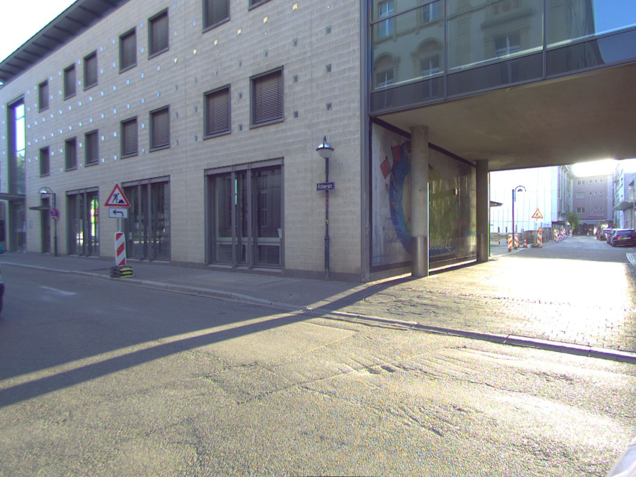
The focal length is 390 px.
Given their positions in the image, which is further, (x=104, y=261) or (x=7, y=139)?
(x=7, y=139)

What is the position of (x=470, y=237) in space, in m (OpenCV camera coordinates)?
(6.62, -0.02, 16.82)

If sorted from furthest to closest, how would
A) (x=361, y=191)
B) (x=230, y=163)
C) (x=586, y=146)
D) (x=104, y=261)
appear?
(x=104, y=261) > (x=586, y=146) > (x=230, y=163) > (x=361, y=191)

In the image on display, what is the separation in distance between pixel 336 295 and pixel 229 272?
17.2 feet

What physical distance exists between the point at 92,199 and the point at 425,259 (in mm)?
17229

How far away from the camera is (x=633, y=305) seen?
660cm

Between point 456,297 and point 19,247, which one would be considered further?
point 19,247

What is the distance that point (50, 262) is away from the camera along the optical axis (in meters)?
18.5

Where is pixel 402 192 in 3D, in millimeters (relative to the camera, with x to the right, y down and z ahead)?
(2506, -1317, 11600)

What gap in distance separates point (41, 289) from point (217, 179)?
7.27m

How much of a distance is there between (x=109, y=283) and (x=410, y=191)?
936 cm

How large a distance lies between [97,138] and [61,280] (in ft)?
30.5

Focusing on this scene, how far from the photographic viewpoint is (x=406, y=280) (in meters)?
10.1

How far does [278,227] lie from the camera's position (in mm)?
12885

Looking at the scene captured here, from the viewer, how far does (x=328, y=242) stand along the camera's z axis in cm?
1059

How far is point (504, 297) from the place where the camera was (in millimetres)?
7719

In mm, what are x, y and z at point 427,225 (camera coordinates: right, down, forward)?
(3698, -425, 13114)

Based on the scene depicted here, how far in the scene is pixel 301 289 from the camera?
9.42 metres

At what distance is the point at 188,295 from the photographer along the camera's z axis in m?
9.59

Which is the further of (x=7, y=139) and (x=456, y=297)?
(x=7, y=139)

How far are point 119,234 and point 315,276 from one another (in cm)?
836

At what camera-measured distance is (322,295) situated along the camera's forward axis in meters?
8.77

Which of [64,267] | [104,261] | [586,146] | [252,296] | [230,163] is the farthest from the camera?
[104,261]
